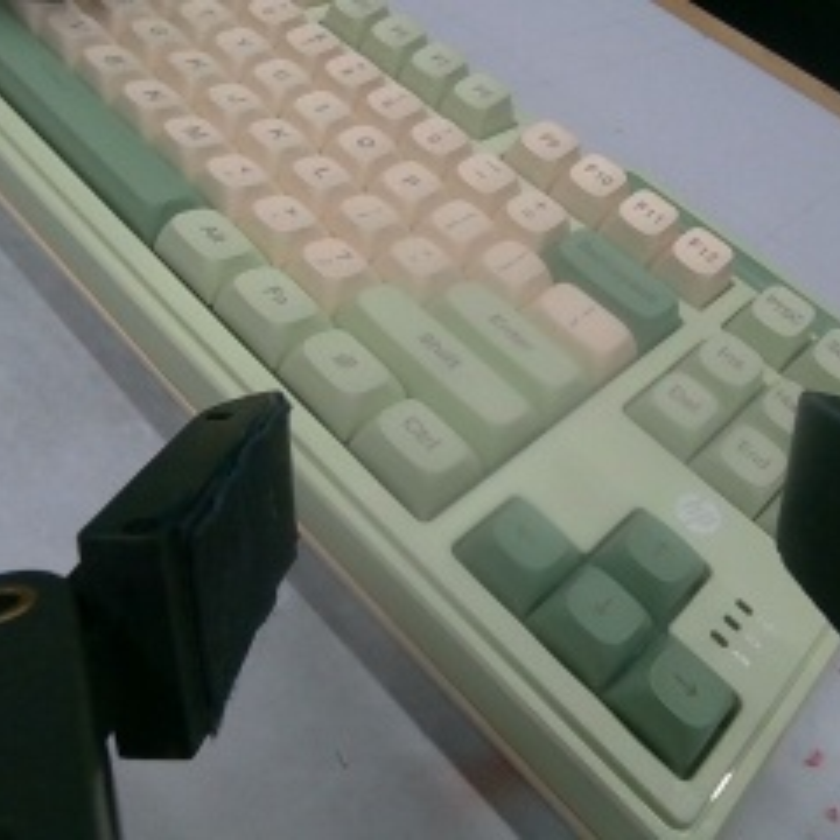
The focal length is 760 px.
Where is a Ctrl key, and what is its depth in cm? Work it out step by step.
Location: (411, 446)
Edge pixels: (380, 416), (454, 495)
Size in the image = √((454 - 380)² + (495 - 416)²) = 108 px
Actual size ≈ 2.2 cm
Distance from the camera = focal length · actual size / size in the image = 760 · 2.2 / 108 = 15.5 cm
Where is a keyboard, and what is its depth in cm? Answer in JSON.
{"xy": [351, 239], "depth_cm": 18.9}
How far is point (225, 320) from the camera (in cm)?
16.9
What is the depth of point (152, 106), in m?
0.197
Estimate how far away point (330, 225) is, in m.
0.192
